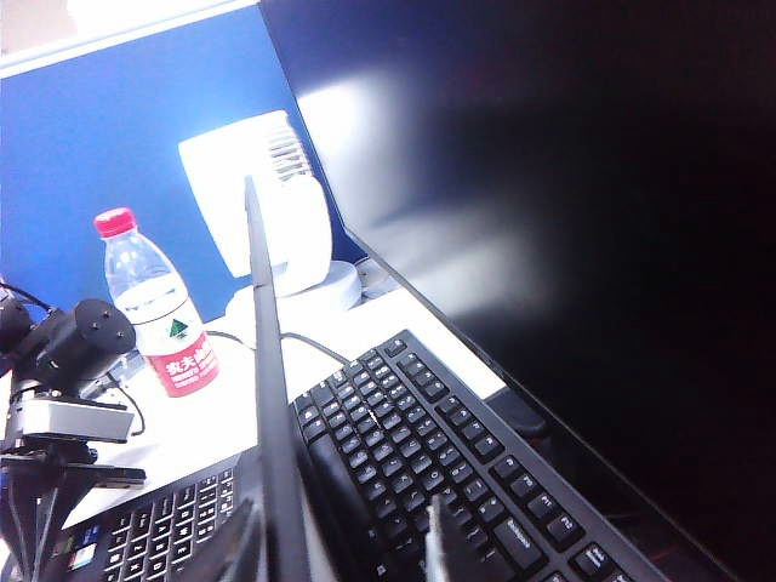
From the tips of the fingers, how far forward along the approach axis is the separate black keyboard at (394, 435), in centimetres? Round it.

Roughly 24 cm

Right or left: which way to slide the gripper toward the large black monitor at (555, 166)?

Right

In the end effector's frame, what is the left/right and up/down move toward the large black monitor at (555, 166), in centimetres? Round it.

5 cm right and 3 cm up

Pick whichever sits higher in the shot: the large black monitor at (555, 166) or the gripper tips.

The large black monitor at (555, 166)

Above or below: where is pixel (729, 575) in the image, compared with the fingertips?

Below

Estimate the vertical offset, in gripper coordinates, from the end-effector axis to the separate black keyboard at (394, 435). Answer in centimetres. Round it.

24 cm down

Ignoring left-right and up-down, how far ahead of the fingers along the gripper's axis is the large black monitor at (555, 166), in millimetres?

Roughly 99 mm

